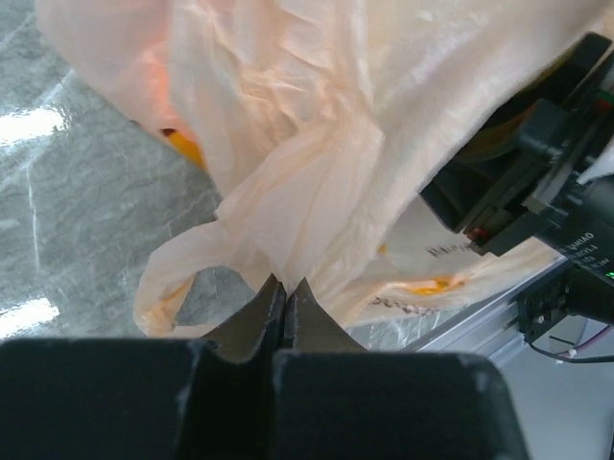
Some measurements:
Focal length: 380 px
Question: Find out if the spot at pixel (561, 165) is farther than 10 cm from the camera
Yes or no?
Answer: Yes

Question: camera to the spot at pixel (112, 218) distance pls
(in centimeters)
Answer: It's 22.5 cm away.

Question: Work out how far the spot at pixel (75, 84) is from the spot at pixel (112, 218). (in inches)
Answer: ~3.0 in

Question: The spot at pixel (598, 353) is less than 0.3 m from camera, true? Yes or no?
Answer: No

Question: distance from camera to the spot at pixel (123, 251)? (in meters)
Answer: Around 0.231 m.

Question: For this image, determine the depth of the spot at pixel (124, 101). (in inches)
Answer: Somewhere near 8.4 in.

